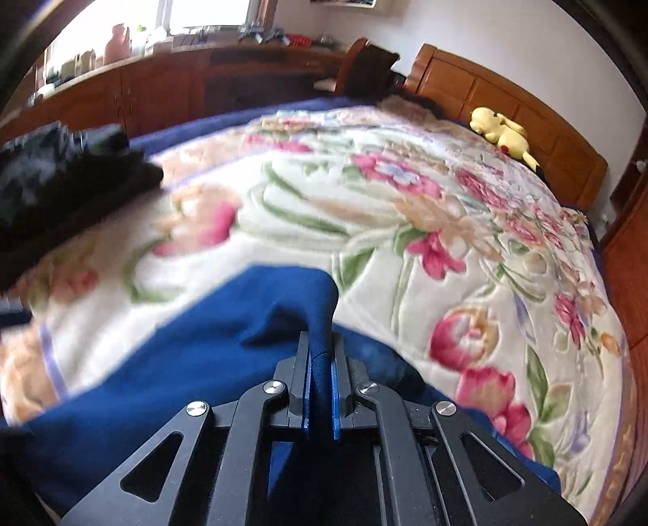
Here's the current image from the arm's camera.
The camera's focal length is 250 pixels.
hey which is further back, the surface at <432, 258> or the surface at <136, 252>
Tell me briefly.
Probably the surface at <432, 258>.
Check whether the surface at <407, 76> lies at a greater depth than the surface at <109, 263>. (Y/N)
Y
Out of the surface at <482, 367> and the surface at <435, 287>, which is closer in? Tell me briefly.
Closer: the surface at <482, 367>
Estimate how far from the lens the surface at <437, 317> is. (Unit: millimetres) Tell me briefly.
Estimated at 284 millimetres.
What is the direct line distance between the surface at <482, 367> and the surface at <437, 317> (millimetres)? Tell me briefly.
It comes to 90 millimetres.
Compute the norm of the vector from the surface at <136, 252> to the surface at <432, 258>. (Unit: millimetres) Tell me briefly.
They're about 416 millimetres apart.
